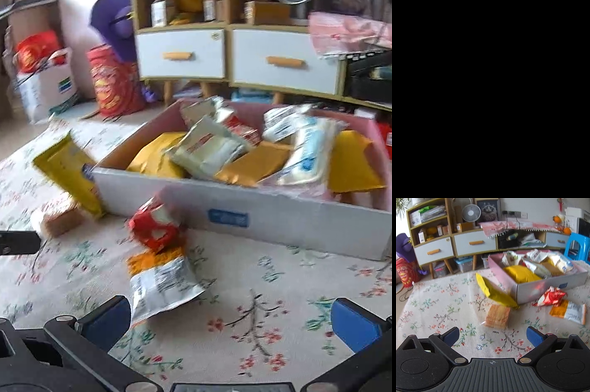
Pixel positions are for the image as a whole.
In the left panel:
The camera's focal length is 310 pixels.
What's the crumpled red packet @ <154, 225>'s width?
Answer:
2.9 centimeters.
